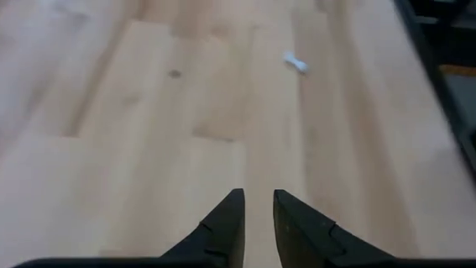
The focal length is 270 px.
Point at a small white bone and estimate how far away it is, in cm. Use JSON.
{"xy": [289, 58], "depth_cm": 27.8}
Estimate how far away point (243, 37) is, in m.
0.290
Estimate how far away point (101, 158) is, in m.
0.201
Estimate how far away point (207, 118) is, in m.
0.229
